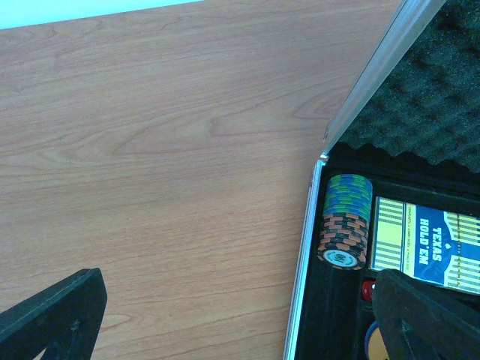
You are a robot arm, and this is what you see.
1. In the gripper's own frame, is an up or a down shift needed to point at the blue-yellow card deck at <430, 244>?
Down
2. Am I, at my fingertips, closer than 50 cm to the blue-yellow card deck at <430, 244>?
Yep
